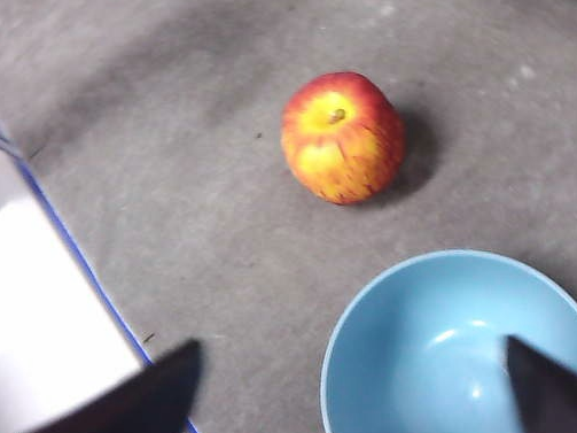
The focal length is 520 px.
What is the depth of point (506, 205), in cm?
30.1
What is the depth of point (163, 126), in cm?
41.3
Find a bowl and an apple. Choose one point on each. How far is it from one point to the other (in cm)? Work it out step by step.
Bowl: pixel (419, 408), depth ≈ 26.8 cm
Apple: pixel (342, 142), depth ≈ 28.0 cm
Gap across the image ≈ 14.5 cm
Depth gap = 28.0 − 26.8 = 1.2 cm
Distance = √(gap across the image² + depth gap²) = √(14.5² + 1.2²) = 14.5 cm
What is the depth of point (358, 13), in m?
0.400
